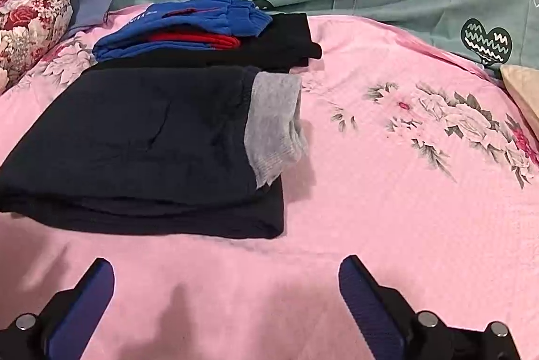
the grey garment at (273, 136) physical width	0.037 metres
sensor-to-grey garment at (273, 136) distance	0.173 metres
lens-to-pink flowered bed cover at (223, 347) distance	0.142 metres
